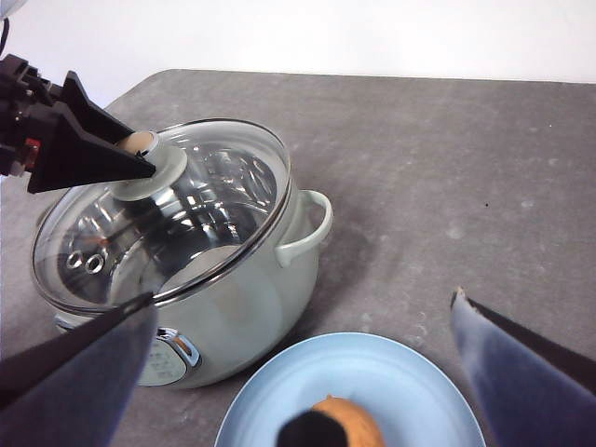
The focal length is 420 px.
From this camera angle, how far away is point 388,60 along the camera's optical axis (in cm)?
72.4

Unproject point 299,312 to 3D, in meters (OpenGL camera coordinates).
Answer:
(-0.006, -0.084, -0.390)

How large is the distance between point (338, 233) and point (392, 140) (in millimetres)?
192

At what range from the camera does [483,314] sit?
0.373ft

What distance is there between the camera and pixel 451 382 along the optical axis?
32.5 cm

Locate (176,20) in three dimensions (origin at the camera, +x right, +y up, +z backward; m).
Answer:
(-0.267, 0.417, -0.875)

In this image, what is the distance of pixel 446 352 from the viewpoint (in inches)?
14.54

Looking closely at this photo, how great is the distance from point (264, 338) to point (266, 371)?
0.097 feet

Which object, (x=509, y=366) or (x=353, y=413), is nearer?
(x=509, y=366)

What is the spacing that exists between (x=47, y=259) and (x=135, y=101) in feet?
2.04

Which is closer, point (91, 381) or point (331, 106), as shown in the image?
point (91, 381)

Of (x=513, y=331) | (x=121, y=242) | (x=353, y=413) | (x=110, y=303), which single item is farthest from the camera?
(x=121, y=242)

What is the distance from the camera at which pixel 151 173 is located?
352 mm

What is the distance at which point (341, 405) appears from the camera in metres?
0.30

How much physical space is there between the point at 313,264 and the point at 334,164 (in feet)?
0.78

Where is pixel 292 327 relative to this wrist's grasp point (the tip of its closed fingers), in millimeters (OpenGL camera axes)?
(-12, -79, -284)

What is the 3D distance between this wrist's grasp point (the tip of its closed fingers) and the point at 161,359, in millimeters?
230

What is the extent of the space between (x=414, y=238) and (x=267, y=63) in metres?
0.55

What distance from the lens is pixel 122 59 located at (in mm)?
1003

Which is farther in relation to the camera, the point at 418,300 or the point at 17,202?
the point at 17,202

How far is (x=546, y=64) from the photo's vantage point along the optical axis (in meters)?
0.61

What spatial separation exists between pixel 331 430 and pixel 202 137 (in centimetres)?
29.5

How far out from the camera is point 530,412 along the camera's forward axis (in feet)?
0.31

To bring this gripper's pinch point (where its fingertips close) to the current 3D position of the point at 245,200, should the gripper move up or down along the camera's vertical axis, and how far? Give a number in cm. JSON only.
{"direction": "up", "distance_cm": 4.9}

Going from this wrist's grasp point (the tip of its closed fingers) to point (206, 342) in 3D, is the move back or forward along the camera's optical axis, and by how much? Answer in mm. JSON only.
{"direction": "forward", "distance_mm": 193}

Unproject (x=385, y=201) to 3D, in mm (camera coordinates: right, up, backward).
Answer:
(99, 26, -521)

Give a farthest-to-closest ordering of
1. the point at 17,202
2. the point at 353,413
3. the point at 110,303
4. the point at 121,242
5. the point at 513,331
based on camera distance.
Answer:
the point at 17,202, the point at 121,242, the point at 110,303, the point at 353,413, the point at 513,331
